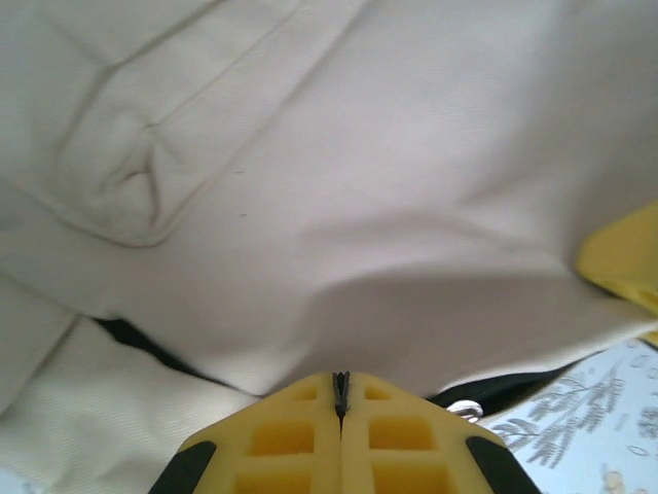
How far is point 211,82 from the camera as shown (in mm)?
142

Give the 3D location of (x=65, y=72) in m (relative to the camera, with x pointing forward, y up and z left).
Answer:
(0.131, 0.058, 0.088)

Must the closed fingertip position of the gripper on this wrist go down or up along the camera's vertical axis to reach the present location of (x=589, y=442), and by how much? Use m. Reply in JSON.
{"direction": "down", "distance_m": 0.066}

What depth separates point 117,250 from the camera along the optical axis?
0.468ft

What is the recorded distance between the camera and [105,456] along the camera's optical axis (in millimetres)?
131

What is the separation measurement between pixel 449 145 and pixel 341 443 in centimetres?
14.4

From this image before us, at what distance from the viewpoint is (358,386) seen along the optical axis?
0.289ft

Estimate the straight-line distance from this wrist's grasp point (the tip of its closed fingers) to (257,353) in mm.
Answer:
55

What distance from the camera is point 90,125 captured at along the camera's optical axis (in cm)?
13.2

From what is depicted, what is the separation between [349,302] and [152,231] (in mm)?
76

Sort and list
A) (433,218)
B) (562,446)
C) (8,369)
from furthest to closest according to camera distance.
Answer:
(562,446) > (433,218) > (8,369)

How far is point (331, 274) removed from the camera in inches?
6.04

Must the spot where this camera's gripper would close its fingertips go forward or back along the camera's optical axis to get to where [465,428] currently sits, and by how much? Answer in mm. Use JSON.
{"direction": "back", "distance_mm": 26}

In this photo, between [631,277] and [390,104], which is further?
[390,104]

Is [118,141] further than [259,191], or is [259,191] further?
[259,191]

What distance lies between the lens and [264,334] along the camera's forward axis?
0.469 ft

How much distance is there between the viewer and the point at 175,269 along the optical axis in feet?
0.48

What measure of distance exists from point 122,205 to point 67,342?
1.94 inches

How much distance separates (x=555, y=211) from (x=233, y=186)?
0.452ft

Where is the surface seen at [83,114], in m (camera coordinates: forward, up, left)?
(0.132, 0.044, 0.083)

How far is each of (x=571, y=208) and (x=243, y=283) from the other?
14.6 centimetres

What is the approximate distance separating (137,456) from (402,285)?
0.364 ft

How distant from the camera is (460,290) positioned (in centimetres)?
16.0

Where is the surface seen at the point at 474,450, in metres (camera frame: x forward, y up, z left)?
(0.060, -0.031, -0.022)

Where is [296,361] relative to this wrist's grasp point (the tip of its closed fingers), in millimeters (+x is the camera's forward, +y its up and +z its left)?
(50, -7, 15)

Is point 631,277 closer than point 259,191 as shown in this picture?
Yes

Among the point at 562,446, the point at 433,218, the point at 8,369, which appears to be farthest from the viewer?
the point at 562,446
